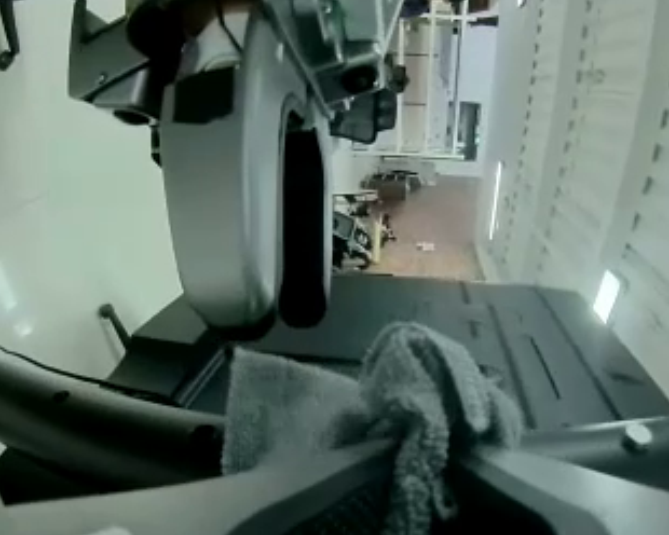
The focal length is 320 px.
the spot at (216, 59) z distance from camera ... 4 inches
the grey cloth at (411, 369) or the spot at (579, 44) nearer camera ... The grey cloth at (411, 369)
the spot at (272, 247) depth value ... 4 inches
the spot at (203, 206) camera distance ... 4 inches
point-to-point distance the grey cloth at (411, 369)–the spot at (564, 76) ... 154 inches
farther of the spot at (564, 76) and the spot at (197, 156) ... The spot at (564, 76)
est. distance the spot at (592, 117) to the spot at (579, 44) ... 36 inches
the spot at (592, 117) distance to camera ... 87 inches
